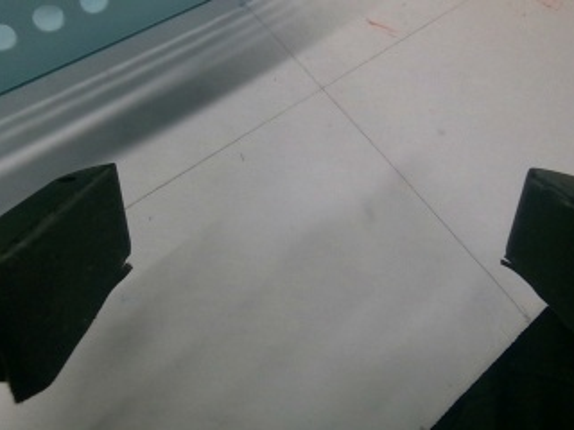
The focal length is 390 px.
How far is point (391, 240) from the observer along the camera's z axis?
13.1 centimetres

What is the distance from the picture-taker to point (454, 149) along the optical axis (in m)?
0.146

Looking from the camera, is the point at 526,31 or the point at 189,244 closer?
the point at 189,244

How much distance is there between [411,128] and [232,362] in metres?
0.105

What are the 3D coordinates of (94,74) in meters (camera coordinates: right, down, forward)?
(-0.070, -0.051, 0.142)

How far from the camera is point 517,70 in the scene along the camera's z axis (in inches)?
6.39

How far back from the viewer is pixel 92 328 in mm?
113

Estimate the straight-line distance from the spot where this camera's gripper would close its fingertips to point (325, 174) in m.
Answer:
0.032

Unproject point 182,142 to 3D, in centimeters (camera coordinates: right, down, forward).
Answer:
(-3.7, -2.5, 13.6)

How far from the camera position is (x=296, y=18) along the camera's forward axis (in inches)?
6.28

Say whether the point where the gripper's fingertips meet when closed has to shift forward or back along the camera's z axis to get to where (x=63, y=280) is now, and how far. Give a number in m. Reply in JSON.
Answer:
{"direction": "back", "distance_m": 0.041}

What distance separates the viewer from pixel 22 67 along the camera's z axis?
129 mm

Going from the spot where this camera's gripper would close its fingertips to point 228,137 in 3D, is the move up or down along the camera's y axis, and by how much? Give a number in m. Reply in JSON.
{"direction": "up", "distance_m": 0.023}

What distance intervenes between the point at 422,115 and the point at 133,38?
115 millimetres

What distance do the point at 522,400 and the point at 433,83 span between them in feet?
0.384

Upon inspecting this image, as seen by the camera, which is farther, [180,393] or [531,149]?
[531,149]

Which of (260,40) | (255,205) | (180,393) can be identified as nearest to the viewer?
(180,393)

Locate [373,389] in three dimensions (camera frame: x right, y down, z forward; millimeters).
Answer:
(26, 52, 115)

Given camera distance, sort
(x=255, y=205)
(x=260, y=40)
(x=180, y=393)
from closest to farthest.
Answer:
(x=180, y=393)
(x=255, y=205)
(x=260, y=40)

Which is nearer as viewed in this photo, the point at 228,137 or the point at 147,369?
the point at 147,369

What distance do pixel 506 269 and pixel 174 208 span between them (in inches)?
4.48

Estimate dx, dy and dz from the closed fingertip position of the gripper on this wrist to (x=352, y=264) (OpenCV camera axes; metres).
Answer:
(0.015, 0.021, 0.020)

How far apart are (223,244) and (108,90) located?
0.071m

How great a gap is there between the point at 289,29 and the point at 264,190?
0.236 ft

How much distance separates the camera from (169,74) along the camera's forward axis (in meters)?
0.145

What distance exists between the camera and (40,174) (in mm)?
127

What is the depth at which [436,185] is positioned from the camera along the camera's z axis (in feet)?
0.460
